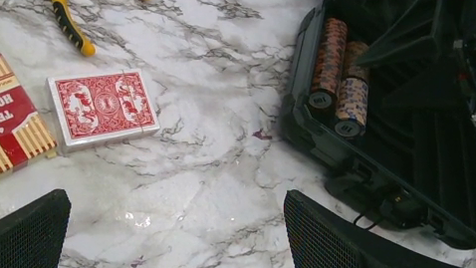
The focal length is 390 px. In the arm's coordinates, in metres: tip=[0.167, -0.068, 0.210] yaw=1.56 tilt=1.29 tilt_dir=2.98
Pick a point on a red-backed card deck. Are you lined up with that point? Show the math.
Red-backed card deck: at (103, 108)
Going straight down, the gripper lands at: (75, 254)
Offset right in the image ≈ 0.008 m
Offset up in the image ≈ 0.126 m
Image right, in the arm's axes = (cos(yaw), sin(yaw)) = (cos(1.56), sin(1.56)) = (0.011, 1.000)
Image up, in the arm's axes = (-sin(yaw), cos(yaw)) = (-1.000, 0.011)
Move = offset right × image right + offset up × image up = 0.008 × (0.011, 1.000) + 0.126 × (-1.000, 0.011) = (-0.126, 0.009) m
Target = tip + move = (0.167, -0.068) + (-0.126, 0.009) = (0.041, -0.059) m
Length of the move = √((-0.126)² + 0.009²) = 0.126 m
Lined up (within 0.02 m)? 0.126 ≥ 0.02, so no
